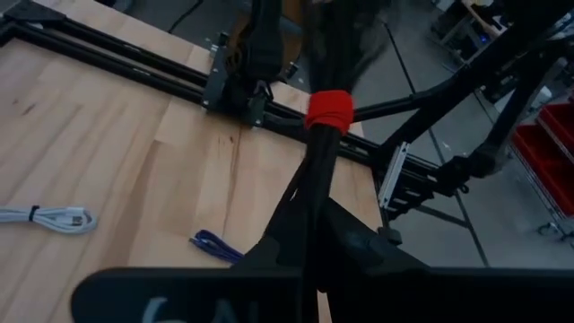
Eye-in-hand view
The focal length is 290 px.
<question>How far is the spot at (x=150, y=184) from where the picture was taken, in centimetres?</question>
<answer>The camera is 42.9 centimetres from the spot at (x=150, y=184).</answer>
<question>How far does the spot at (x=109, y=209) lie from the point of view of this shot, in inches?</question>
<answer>Roughly 15.1 inches.</answer>
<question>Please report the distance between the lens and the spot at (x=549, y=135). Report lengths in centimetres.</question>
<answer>Its depth is about 309.0 centimetres.</answer>
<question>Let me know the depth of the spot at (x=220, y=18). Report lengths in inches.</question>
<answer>Its depth is about 94.7 inches.</answer>
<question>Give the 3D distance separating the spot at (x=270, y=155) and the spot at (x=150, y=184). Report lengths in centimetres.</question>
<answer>About 23.1 centimetres.</answer>
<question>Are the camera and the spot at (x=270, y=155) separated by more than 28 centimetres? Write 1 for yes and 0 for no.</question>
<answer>1</answer>
